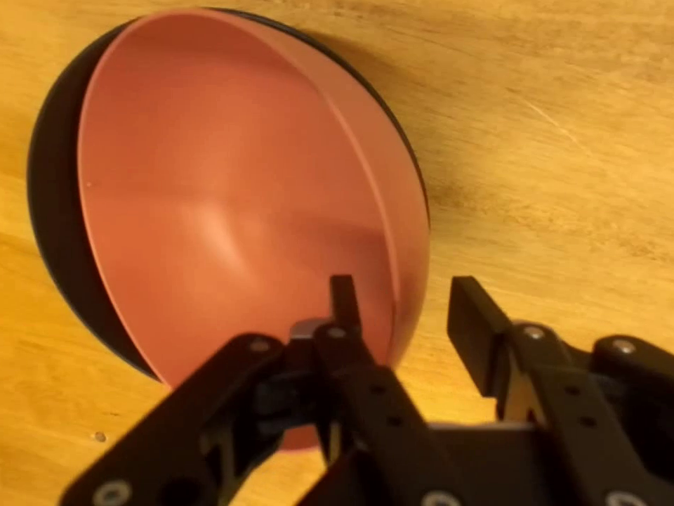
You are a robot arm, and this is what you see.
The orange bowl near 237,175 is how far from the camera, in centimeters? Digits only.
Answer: 25.8
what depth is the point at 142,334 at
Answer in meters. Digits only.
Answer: 0.251
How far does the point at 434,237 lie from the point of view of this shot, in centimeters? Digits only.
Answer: 27.1
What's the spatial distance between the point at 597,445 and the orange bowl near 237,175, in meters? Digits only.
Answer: 0.209
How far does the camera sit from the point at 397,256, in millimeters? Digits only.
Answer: 164
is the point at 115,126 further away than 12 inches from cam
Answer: No.
